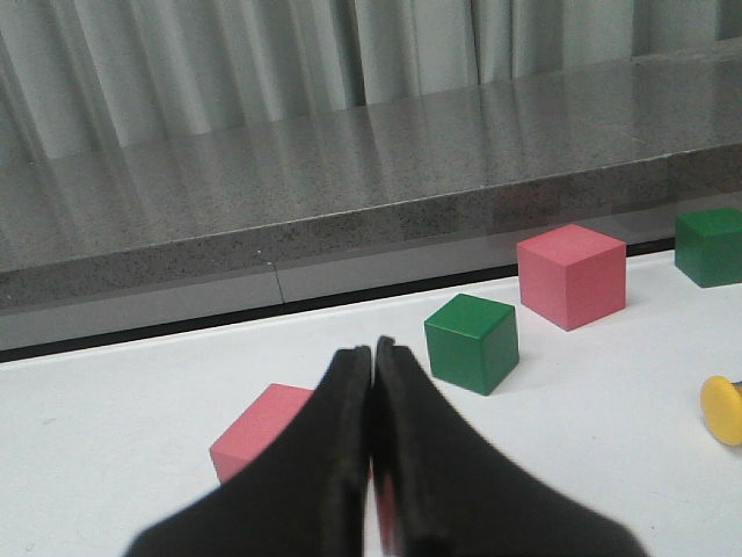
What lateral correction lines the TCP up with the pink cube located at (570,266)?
right 156mm
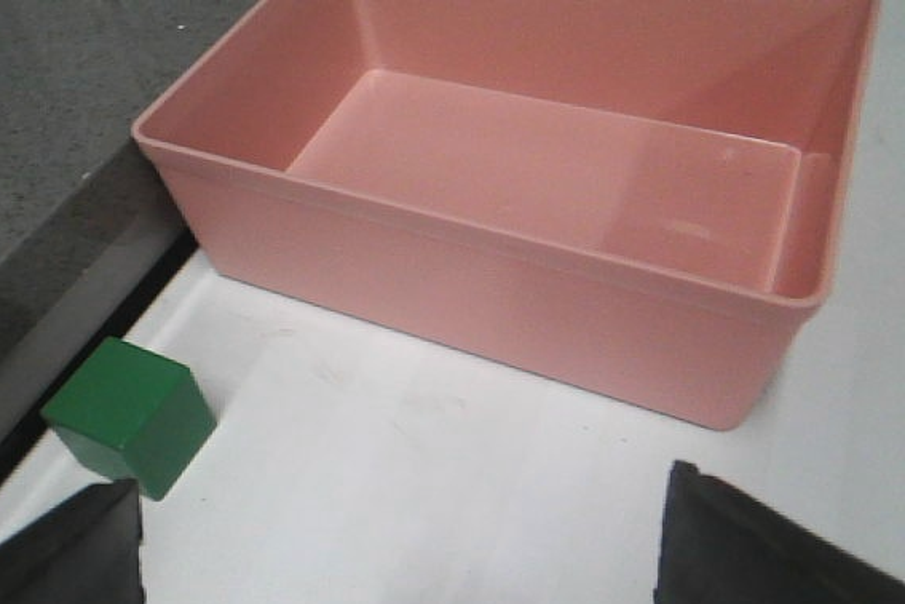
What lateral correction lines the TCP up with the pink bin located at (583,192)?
right 118mm
